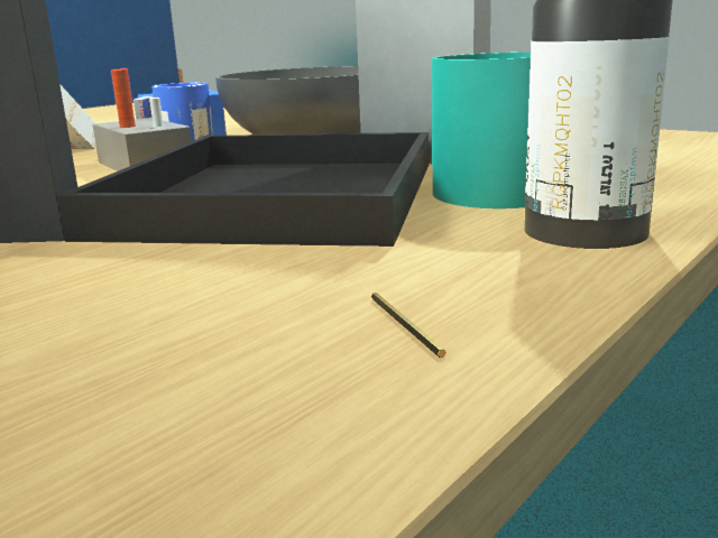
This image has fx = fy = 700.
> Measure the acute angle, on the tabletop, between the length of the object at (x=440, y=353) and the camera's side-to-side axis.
69°
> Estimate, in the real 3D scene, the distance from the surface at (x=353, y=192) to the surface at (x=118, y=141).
23 cm
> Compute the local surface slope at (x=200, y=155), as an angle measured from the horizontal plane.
90°
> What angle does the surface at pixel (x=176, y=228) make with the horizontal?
90°
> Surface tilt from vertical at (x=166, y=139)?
0°
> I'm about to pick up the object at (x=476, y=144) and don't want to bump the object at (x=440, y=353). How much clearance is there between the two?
16 cm
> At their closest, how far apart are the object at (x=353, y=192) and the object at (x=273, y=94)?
6 cm
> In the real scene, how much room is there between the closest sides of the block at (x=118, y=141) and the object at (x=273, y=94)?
6 cm
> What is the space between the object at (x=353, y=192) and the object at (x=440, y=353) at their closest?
7 cm
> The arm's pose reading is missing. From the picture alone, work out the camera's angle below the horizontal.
19°
